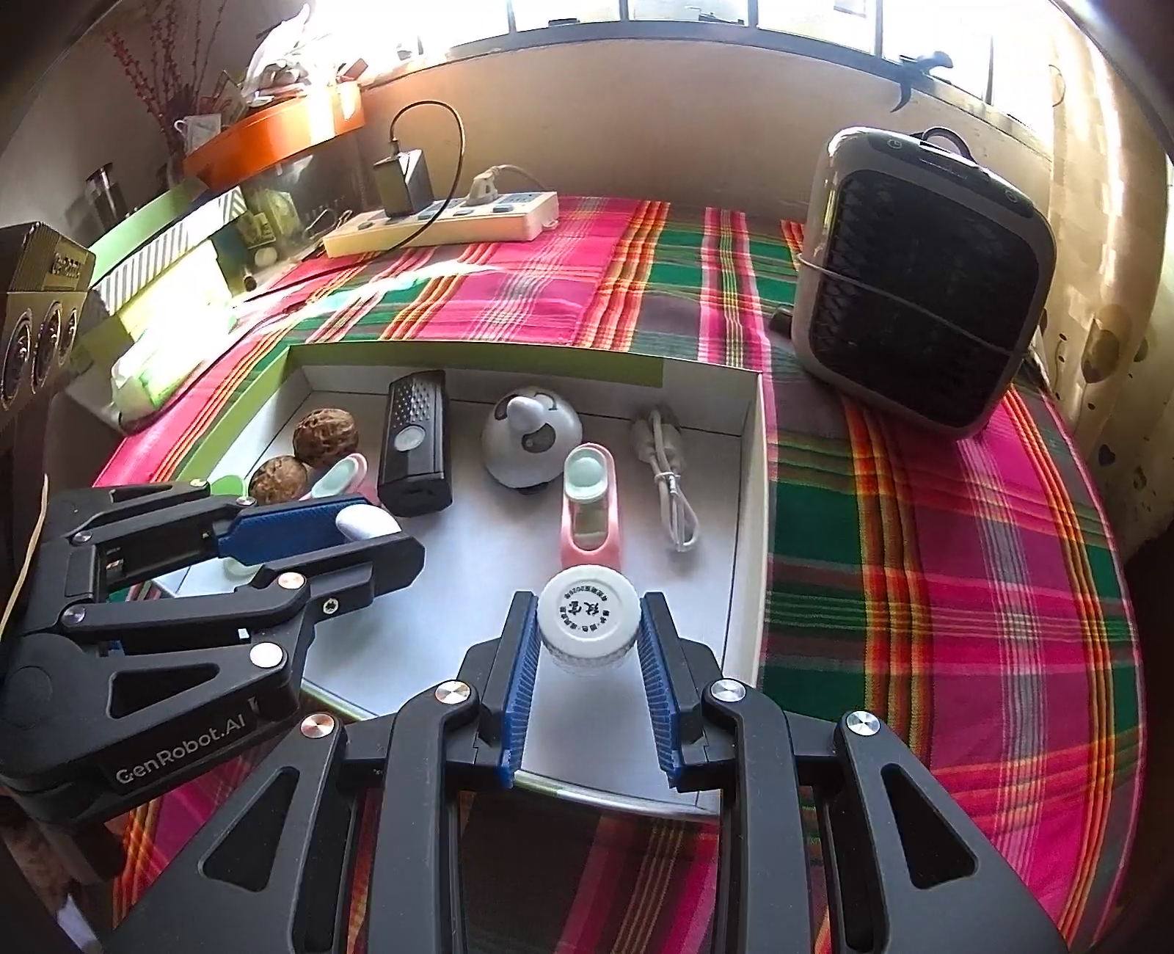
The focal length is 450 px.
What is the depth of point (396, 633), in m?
0.141
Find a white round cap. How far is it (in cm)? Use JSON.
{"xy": [588, 610], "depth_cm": 11.1}
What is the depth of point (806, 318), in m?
0.181
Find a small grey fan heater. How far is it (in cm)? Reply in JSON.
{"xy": [927, 263], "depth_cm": 12.4}
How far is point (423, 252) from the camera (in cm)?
34.9
